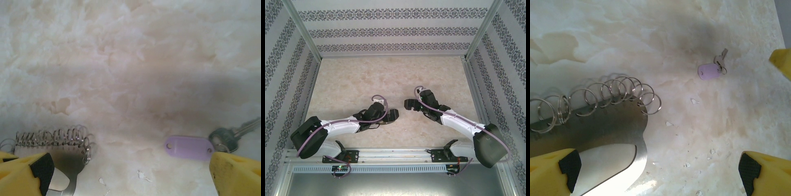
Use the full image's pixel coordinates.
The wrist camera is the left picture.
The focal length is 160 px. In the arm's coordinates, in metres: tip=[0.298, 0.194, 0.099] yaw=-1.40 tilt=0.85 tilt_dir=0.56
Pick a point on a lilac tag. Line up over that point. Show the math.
Lilac tag: pixel (188, 147)
Where the gripper would land: (164, 156)
Gap right in the image ≈ 0.026 m
Gap up in the image ≈ 0.009 m
Image right, in the arm's axes = (cos(yaw), sin(yaw)) = (cos(-1.40), sin(-1.40)) = (0.170, -0.985)
Image up, in the arm's axes = (-sin(yaw), cos(yaw)) = (0.985, 0.170)
Move = gap right × image right + gap up × image up = 0.026 × (0.170, -0.985) + 0.009 × (0.985, 0.170) = (0.013, -0.024) m
New position = tip + move = (0.298, 0.194) + (0.013, -0.024) = (0.311, 0.170) m
Length of the move = √(0.013² + (-0.024)²) = 0.027 m
Lined up before moving (within 0.02 m)? 0.027 ≥ 0.02, so no
